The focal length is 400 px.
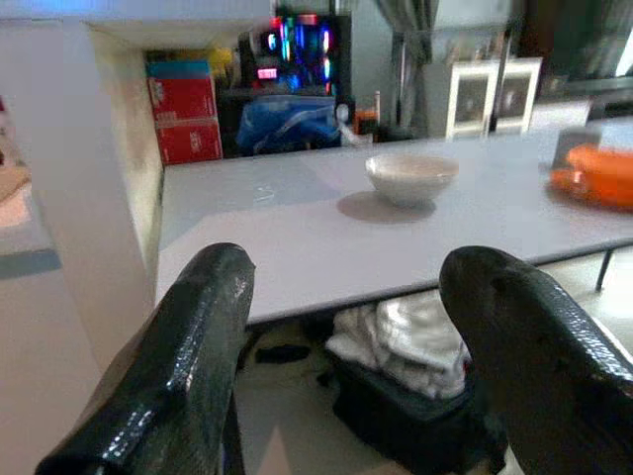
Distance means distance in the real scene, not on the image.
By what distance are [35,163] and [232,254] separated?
43.7cm

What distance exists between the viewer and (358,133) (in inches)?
45.34

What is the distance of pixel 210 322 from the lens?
0.067m

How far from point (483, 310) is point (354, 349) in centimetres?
97.1

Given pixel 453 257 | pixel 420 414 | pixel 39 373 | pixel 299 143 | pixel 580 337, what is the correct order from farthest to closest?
pixel 299 143
pixel 420 414
pixel 39 373
pixel 453 257
pixel 580 337

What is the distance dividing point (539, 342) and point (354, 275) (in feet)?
1.297

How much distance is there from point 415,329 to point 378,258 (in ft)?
1.921

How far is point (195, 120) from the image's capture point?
967 millimetres

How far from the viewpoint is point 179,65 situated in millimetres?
924

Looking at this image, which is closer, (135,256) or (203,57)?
(135,256)

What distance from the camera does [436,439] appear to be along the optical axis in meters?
0.861

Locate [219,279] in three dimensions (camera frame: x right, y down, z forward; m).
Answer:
(-0.019, 0.009, 0.079)

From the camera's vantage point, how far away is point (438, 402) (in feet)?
2.874

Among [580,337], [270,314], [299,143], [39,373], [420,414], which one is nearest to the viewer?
[580,337]

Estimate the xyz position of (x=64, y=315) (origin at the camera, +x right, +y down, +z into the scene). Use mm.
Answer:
(-316, 104, 499)

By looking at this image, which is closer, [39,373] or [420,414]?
[39,373]

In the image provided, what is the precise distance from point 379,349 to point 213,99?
2.405 ft

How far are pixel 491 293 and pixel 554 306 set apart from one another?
14 millimetres

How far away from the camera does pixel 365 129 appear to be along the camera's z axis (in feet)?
3.767

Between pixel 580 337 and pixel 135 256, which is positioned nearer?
pixel 580 337

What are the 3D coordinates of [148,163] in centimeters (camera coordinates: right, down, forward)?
(-29.9, -12.4, 71.2)

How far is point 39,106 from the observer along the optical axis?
40.2cm

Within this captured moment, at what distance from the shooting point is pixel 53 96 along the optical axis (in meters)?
0.402
